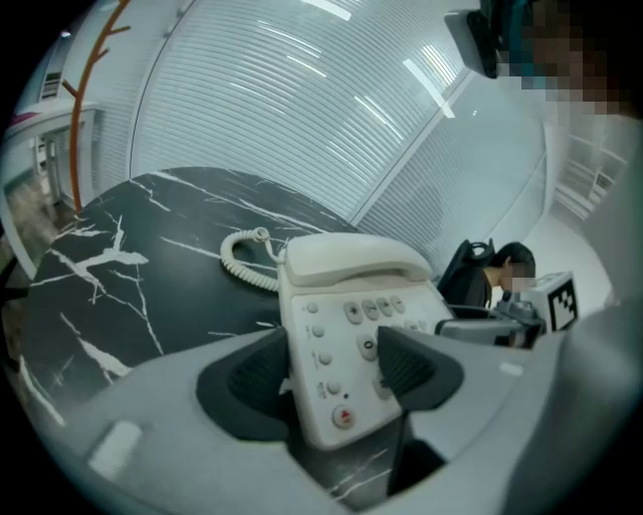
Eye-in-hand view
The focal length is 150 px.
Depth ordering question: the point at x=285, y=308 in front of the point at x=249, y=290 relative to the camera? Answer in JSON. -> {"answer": true}
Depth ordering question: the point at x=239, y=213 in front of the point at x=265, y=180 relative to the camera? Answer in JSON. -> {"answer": true}
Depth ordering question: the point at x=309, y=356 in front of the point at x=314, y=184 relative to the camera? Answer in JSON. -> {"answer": true}
